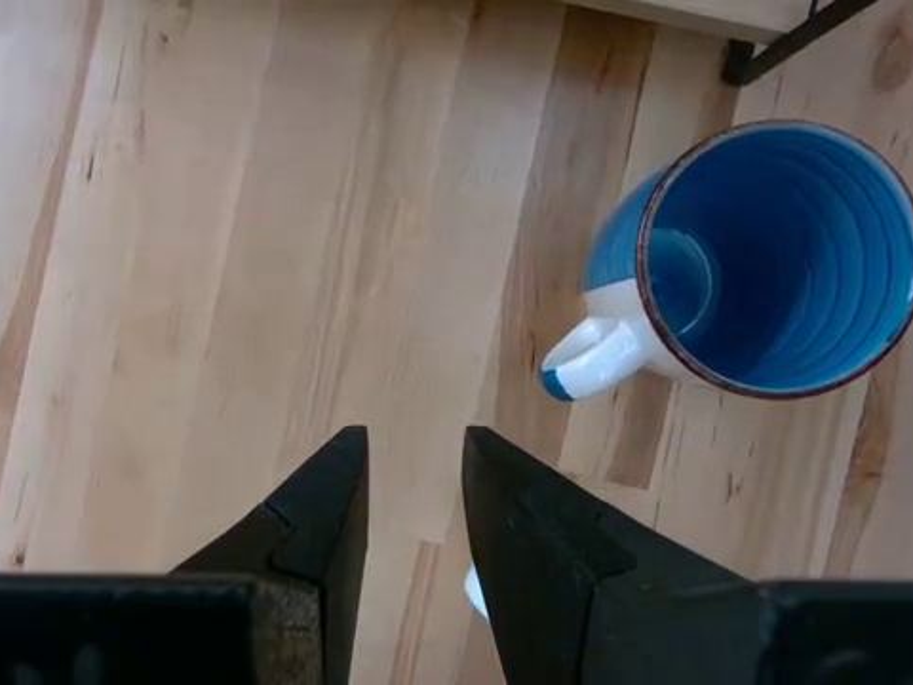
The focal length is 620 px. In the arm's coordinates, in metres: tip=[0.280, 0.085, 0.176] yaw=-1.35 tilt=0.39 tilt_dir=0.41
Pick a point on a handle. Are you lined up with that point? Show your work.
Handle: pixel (602, 351)
Where the gripper would land: (421, 401)
Gap right in the picture ~ 0.062 m
Gap up in the picture ~ 0.022 m
Picture right, in the arm's axes = (cos(yaw), sin(yaw)) = (cos(-1.35), sin(-1.35)) = (0.219, -0.976)
Picture up, in the arm's axes = (-sin(yaw), cos(yaw)) = (0.976, 0.219)
Move = gap right * picture right + gap up * picture up = 0.062 * (0.219, -0.976) + 0.022 * (0.976, 0.219) = (0.035, -0.056) m
Target = tip + move = (0.280, 0.085) + (0.035, -0.056) = (0.315, 0.029) m
Length of the move = sqrt(0.035**2 + (-0.056)**2) = 0.066 m
Lined up (within 0.02 m)? 0.066 >= 0.02, so no
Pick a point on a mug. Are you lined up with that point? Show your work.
Mug: pixel (754, 278)
Where the gripper would land: (421, 401)
Gap right in the picture ~ 0.138 m
Gap up in the picture ~ 0.053 m
Picture right, in the arm's axes = (cos(yaw), sin(yaw)) = (cos(-1.35), sin(-1.35)) = (0.219, -0.976)
Picture up, in the arm's axes = (-sin(yaw), cos(yaw)) = (0.976, 0.219)
Move = gap right * picture right + gap up * picture up = 0.138 * (0.219, -0.976) + 0.053 * (0.976, 0.219) = (0.082, -0.123) m
Target = tip + move = (0.280, 0.085) + (0.082, -0.123) = (0.362, -0.038) m
Length of the move = sqrt(0.082**2 + (-0.123)**2) = 0.148 m
Lined up (within 0.02 m)? 0.148 >= 0.02, so no
